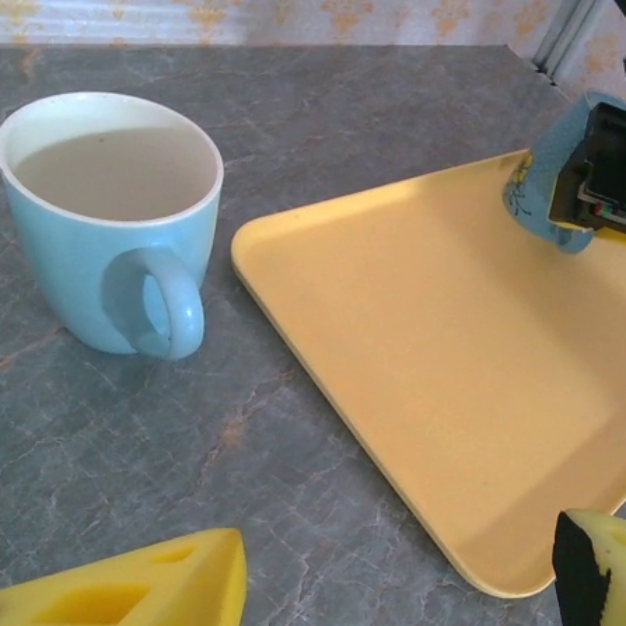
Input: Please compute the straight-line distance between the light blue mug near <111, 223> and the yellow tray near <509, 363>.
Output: Just about 25.3 centimetres.
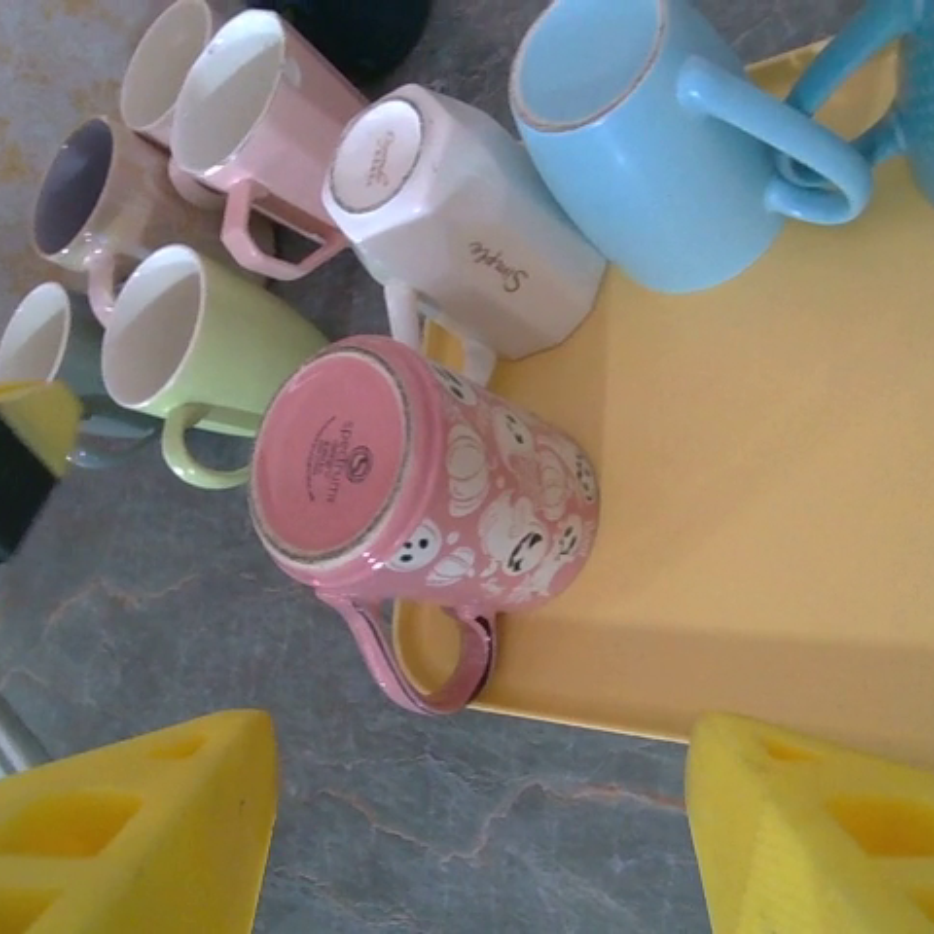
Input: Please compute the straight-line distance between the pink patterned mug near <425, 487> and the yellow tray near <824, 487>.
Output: Just about 14.6 centimetres.
